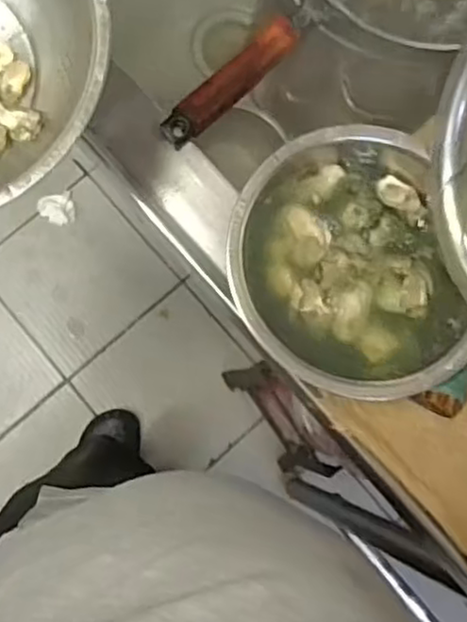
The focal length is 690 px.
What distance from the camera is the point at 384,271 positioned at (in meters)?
0.483

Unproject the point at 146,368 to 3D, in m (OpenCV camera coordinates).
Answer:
(-0.181, 0.110, 1.401)

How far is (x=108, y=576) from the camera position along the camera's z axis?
14.01 inches

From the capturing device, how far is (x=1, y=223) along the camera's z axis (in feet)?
4.452

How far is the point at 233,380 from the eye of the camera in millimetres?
1405

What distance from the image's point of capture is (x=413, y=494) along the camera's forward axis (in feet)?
1.670

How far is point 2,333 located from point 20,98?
1.016 m

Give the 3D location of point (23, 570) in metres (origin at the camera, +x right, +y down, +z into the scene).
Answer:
(-0.123, 0.147, 0.403)

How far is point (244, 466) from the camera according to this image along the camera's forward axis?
1370 mm

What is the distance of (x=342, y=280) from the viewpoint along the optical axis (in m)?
0.476

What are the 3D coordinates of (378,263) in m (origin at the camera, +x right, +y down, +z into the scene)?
(0.095, -0.036, 0.484)

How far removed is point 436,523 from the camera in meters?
0.511

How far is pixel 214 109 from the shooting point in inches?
20.44

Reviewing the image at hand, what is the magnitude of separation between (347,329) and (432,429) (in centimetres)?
10.2

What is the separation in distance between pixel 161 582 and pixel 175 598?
0.013m
